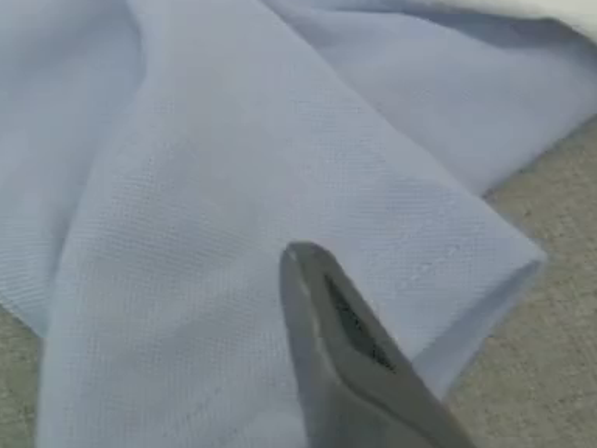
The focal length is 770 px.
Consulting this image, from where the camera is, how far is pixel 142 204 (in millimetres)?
145

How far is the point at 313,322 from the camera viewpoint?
92mm

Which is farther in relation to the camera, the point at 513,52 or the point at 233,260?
the point at 513,52

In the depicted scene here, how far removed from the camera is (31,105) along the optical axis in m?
0.17

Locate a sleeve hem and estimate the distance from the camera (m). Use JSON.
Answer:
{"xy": [162, 425], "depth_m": 0.125}

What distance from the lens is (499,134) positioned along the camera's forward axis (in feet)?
0.70

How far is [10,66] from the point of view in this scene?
0.568ft

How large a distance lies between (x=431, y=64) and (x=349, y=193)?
0.217 feet

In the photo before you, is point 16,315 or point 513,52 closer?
point 16,315

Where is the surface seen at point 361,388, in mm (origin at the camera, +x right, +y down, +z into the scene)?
(6, 17, 82)

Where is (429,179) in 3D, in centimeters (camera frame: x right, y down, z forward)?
(2.6, -0.9, 16.7)

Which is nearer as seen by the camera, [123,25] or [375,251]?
[375,251]

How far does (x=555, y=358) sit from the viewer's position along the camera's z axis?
191 mm

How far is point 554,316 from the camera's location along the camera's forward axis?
0.20 metres

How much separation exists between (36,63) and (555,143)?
0.15m

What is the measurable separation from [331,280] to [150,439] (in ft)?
0.15

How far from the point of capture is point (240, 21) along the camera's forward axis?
0.19 meters

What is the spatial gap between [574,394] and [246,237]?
8.7 cm
